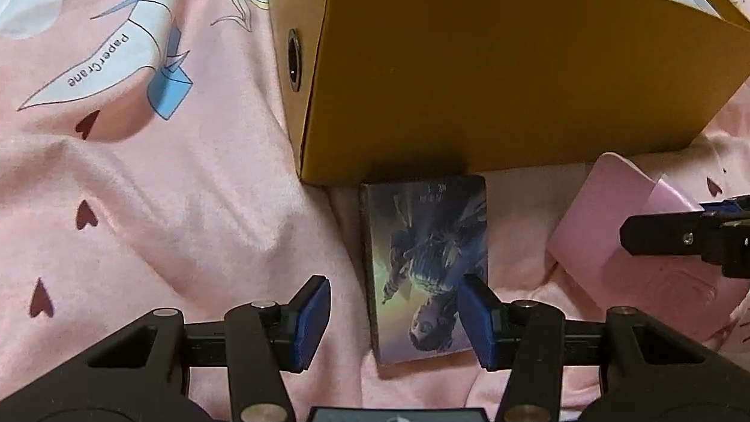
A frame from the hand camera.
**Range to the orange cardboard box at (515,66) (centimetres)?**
Somewhere near 16.9 centimetres.

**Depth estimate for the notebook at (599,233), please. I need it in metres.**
It's 0.203 metres away.

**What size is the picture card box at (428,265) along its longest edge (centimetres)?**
8.3 centimetres or so.

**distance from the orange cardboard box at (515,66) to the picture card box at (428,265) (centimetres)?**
They're about 9.5 centimetres apart.

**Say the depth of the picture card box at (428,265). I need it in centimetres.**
Roughly 20.1 centimetres from the viewpoint.

